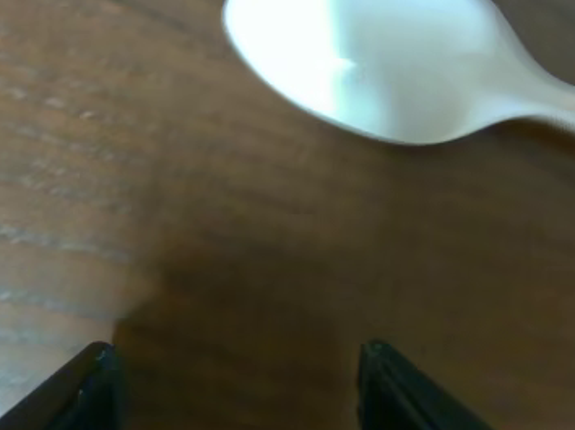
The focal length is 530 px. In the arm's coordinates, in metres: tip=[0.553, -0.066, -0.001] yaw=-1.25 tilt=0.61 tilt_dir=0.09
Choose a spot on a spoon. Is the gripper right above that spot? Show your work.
Spoon: at (371, 34)
Where the gripper would land: (222, 376)
Error right in the image ~ 0.023 m
Error up in the image ~ 0.063 m
Image right, in the arm's axes = (cos(yaw), sin(yaw)) = (cos(-1.25), sin(-1.25)) = (0.315, -0.949)
Image up, in the arm's axes = (-sin(yaw), cos(yaw)) = (0.949, 0.315)
Move = error right * image right + error up * image up = 0.023 * (0.315, -0.949) + 0.063 * (0.949, 0.315) = (0.067, -0.002) m
New position = tip + move = (0.553, -0.066) + (0.067, -0.002) = (0.620, -0.068) m
Length of the move = sqrt(0.067**2 + (-0.002)**2) = 0.067 m
Lined up (within 0.02 m)? 0.067 >= 0.02, so no
